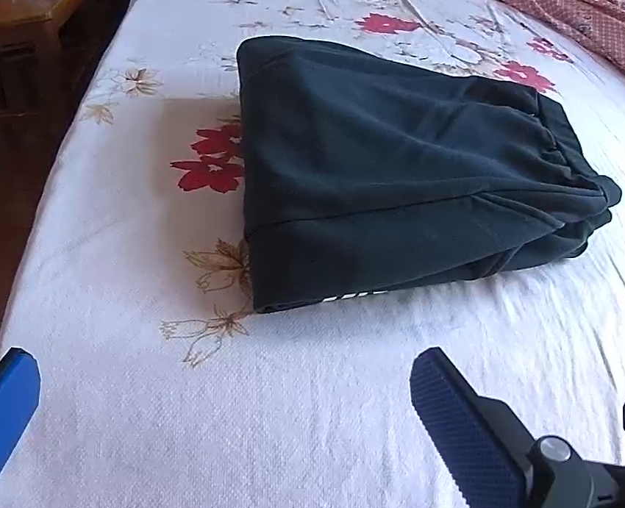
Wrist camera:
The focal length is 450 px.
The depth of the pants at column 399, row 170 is 28.9 cm.
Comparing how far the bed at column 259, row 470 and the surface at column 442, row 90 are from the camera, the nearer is the bed at column 259, row 470.
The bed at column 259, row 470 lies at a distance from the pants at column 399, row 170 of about 19.8 cm.
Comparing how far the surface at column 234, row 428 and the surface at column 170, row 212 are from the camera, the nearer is the surface at column 234, row 428.
